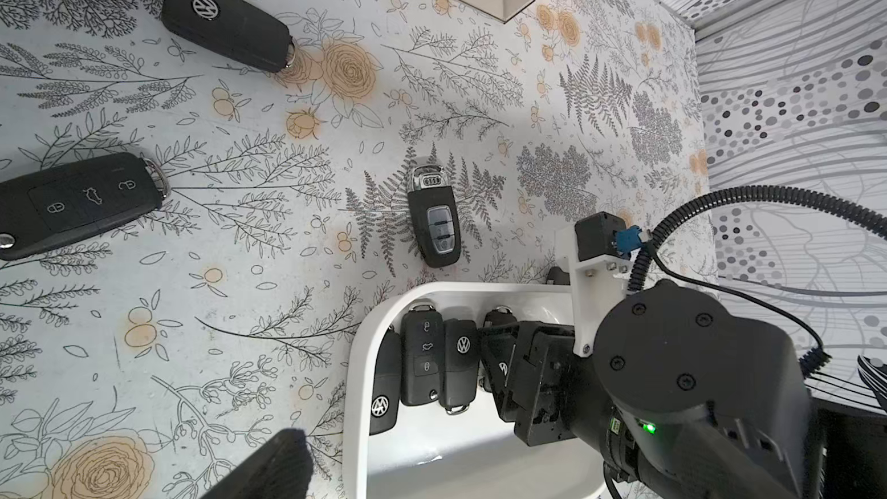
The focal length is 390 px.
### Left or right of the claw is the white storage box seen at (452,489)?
Left.

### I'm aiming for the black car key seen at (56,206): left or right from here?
Left.

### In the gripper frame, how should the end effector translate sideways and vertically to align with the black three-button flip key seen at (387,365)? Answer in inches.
2.8 in left; 4.6 in down.

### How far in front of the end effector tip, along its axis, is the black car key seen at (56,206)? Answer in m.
Approximately 0.104 m.

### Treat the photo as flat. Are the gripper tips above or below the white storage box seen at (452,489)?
Above.

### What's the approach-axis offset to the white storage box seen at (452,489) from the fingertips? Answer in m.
Approximately 0.122 m.

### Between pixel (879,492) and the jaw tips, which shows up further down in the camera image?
Pixel (879,492).

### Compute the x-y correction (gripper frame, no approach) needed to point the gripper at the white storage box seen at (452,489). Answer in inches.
1.1 in left; 8.9 in down.

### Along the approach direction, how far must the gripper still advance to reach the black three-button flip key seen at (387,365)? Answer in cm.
Approximately 13.7 cm.

